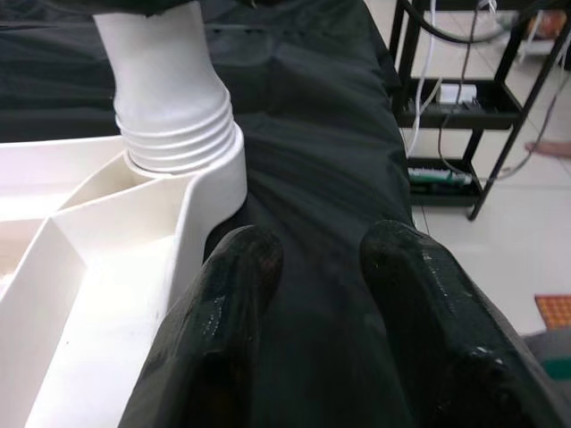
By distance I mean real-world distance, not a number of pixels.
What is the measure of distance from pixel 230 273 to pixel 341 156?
19.4cm

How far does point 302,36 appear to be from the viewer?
1.459 ft

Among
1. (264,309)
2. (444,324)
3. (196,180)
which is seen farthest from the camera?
(196,180)

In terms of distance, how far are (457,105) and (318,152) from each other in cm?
87.4

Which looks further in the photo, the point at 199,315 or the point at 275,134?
the point at 275,134

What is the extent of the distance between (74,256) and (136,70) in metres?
0.10

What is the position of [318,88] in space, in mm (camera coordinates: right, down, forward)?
(30, -114, 332)

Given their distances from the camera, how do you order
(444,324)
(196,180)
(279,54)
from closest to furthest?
(444,324) → (196,180) → (279,54)

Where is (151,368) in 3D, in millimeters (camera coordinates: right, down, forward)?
(-22, 26, 61)

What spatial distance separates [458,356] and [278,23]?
498 mm

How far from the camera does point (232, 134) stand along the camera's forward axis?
200 mm

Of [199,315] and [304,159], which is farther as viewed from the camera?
[304,159]

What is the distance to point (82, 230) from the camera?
0.622ft

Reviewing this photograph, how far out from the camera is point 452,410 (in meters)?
0.06

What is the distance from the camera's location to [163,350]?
0.06 meters

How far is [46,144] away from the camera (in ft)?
0.74

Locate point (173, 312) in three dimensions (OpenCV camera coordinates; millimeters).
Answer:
(-21, 18, 68)

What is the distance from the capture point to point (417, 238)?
0.268ft

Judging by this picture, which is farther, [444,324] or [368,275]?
[368,275]

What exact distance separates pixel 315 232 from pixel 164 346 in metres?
0.14

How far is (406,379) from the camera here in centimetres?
7.3

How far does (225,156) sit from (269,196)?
4.6 centimetres

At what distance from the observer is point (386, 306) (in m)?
0.09
